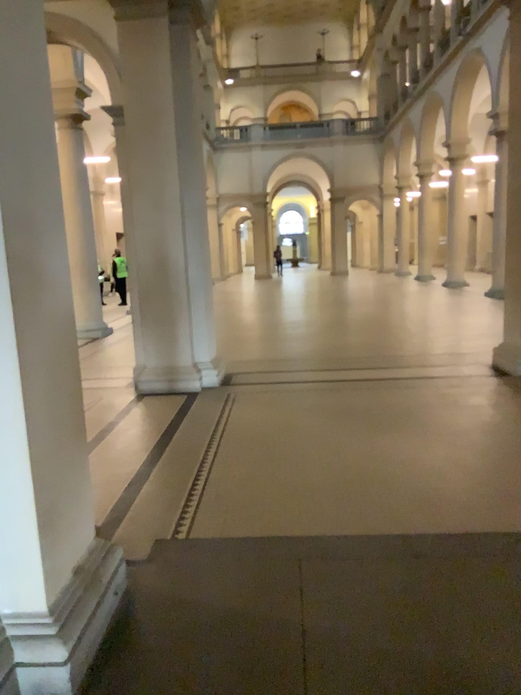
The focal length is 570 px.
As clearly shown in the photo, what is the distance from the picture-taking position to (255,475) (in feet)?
12.6

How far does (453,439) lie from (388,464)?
2.39 ft

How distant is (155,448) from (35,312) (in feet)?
8.56

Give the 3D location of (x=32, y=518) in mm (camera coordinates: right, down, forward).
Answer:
(-803, 632, 2008)

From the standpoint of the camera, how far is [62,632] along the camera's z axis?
6.84 ft

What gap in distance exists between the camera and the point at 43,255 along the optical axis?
6.76 ft

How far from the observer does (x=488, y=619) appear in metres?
2.31

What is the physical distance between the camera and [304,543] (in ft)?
9.73

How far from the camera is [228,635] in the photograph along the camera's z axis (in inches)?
90.1

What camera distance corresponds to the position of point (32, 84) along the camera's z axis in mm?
1989

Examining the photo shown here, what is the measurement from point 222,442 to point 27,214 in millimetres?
2902

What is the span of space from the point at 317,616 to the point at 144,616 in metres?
0.75

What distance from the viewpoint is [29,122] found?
196 cm

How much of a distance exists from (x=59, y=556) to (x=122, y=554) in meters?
0.79

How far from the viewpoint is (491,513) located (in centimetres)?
319

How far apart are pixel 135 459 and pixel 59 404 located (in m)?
2.09

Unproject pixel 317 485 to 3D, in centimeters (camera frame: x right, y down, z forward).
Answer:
(37, 94, 365)

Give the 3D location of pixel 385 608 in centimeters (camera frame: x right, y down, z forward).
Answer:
(54, 114, 241)
